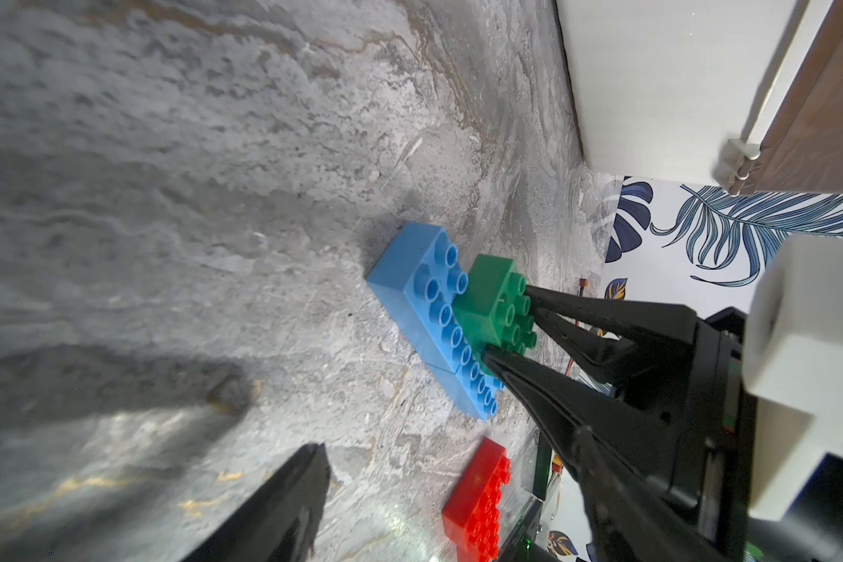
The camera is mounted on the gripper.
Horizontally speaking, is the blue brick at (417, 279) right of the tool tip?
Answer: No
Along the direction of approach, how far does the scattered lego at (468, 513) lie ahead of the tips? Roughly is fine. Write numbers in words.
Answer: Seven centimetres
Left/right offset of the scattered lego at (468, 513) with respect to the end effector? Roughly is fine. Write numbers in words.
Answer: One centimetre to the right
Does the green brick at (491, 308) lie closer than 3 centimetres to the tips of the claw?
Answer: No
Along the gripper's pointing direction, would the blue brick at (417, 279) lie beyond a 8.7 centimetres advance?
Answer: No
